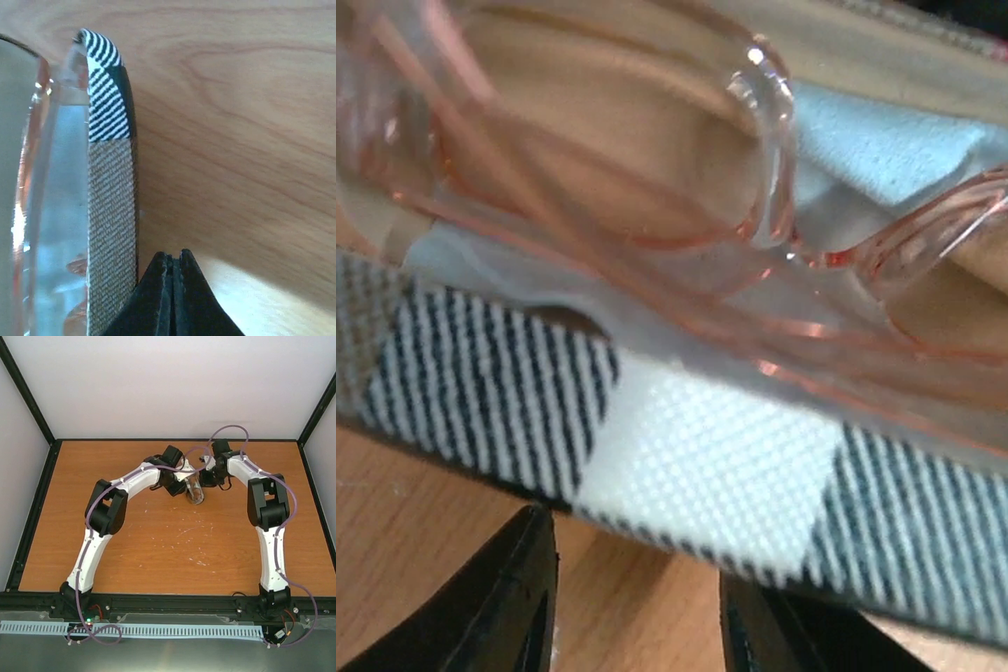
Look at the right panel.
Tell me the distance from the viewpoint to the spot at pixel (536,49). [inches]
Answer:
4.2
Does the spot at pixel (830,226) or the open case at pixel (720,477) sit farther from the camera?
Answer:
spot at pixel (830,226)
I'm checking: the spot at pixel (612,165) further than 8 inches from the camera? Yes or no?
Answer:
No
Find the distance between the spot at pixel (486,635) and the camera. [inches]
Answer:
2.3
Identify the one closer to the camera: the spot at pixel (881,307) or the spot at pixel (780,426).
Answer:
spot at pixel (780,426)
